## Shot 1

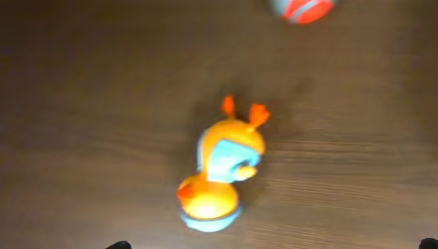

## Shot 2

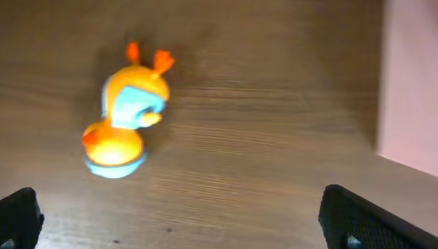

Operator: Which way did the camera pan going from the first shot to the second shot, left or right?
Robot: right
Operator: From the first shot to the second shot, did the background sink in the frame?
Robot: no
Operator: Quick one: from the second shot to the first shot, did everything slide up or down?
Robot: down
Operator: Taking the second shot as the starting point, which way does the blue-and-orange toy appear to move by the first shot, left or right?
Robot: right
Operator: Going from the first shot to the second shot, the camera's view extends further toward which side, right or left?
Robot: right
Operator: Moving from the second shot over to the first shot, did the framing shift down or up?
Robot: up
